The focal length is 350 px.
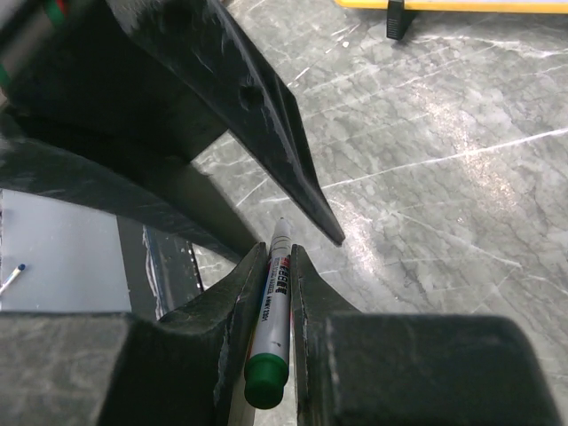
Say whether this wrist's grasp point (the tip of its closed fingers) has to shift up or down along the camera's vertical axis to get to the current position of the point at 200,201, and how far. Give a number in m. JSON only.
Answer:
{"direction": "up", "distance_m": 0.023}

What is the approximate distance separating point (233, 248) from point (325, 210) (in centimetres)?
4.1

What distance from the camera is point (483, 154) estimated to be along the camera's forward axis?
24.8 centimetres

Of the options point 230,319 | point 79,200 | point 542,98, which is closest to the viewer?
point 230,319

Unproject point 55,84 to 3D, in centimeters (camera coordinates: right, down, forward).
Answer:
(-6.7, -3.6, 9.8)

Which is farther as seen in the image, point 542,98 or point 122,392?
point 542,98

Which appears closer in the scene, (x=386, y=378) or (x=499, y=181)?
(x=386, y=378)

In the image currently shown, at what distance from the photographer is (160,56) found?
3.63 inches

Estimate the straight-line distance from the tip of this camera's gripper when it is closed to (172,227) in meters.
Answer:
0.045

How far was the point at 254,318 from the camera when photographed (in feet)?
0.342

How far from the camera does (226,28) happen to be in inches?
3.76

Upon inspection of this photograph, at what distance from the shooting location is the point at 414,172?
0.274 m

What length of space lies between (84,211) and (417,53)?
0.516 m

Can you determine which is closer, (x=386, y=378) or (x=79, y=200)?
(x=386, y=378)

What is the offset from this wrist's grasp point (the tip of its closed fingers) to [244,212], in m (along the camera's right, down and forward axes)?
(-0.043, -0.017, 0.214)

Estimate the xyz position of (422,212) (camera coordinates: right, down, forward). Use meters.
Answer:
(0.099, 0.001, 0.264)

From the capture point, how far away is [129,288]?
43.7 cm

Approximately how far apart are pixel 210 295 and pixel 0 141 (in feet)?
0.224

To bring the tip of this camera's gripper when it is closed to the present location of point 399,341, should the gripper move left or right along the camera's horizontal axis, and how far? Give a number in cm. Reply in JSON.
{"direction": "right", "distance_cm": 1.6}

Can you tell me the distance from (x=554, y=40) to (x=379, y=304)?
0.223 m

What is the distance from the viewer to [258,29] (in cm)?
41.2

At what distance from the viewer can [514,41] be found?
0.829ft

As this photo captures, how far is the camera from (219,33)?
0.095 m

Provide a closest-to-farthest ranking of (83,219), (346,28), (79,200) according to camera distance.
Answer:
(79,200)
(346,28)
(83,219)

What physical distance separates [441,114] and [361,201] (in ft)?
0.301

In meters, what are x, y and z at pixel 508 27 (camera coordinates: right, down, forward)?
(0.162, -0.136, 0.257)

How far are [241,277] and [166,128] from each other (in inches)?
2.92
